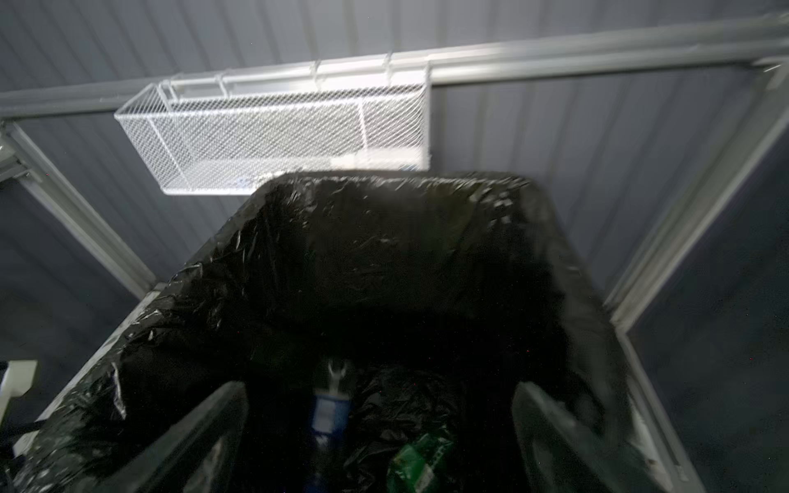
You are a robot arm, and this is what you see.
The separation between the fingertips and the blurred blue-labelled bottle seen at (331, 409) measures 40.7 centimeters.
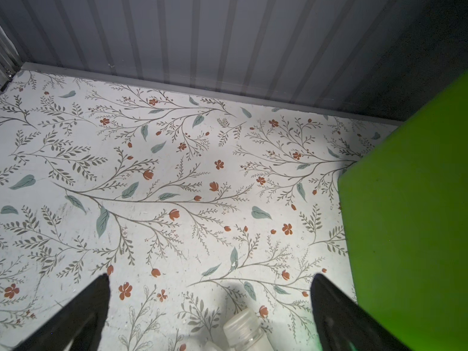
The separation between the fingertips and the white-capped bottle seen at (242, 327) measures 16.3 centimeters.
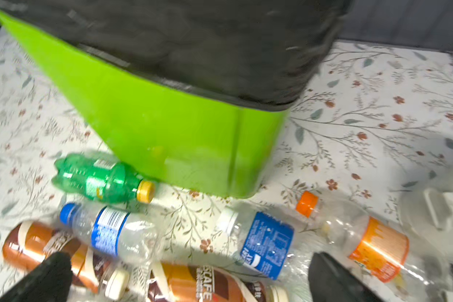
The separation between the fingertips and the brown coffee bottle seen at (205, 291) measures 21.2 centimeters.
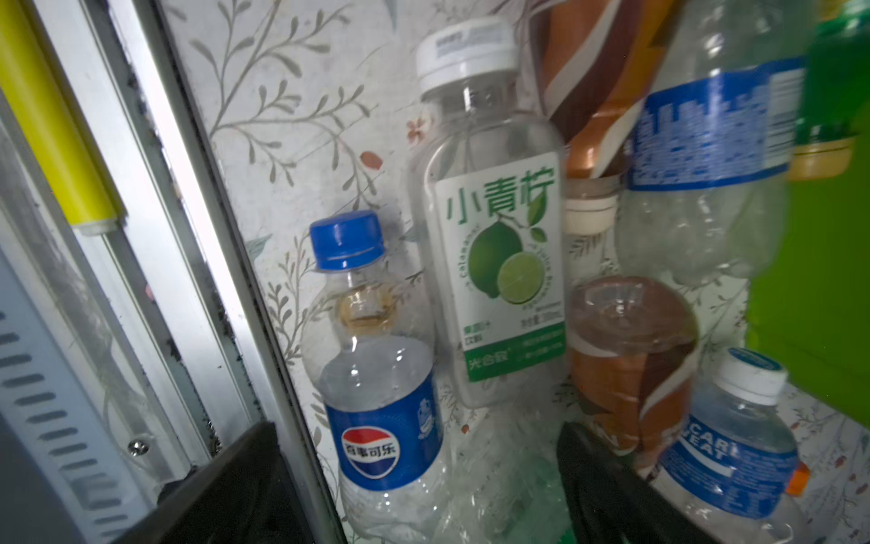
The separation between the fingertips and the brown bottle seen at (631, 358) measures 10.9 centimeters.
